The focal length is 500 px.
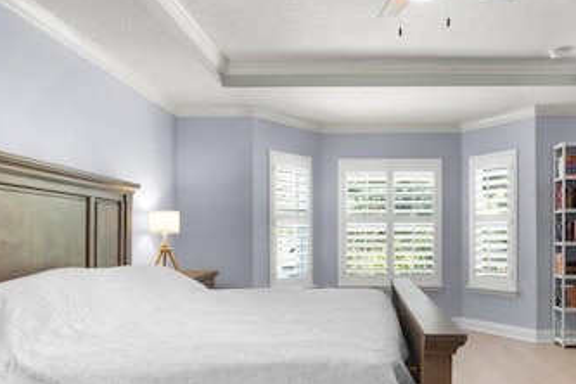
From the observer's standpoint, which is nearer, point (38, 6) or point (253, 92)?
point (38, 6)

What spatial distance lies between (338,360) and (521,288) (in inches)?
150

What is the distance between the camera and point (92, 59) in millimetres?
3673

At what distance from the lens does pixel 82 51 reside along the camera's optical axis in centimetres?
354

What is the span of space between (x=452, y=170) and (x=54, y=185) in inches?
158

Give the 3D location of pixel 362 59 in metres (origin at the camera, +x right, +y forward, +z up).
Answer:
(0.64, 4.13, 1.08)

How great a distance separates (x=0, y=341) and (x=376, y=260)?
13.6 feet

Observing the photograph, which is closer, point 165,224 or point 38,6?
point 38,6

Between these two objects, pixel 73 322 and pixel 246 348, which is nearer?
pixel 246 348

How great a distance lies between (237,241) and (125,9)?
253 cm

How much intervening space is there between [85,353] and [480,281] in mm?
4346

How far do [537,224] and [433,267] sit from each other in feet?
4.13

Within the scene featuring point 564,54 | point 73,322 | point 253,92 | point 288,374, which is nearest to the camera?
point 288,374

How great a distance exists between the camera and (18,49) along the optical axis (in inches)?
117

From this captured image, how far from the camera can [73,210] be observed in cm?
323

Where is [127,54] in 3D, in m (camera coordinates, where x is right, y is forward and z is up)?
(-1.10, 3.77, 0.96)

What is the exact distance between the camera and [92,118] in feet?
12.0

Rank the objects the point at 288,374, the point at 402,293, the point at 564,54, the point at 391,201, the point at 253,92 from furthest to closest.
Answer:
the point at 391,201 → the point at 253,92 → the point at 564,54 → the point at 402,293 → the point at 288,374

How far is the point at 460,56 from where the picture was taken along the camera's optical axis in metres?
3.95

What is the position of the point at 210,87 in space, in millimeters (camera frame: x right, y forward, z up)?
(-632, 4467, 885)

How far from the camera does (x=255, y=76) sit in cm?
439

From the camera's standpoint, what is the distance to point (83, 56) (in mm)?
3573

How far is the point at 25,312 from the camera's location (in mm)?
2075
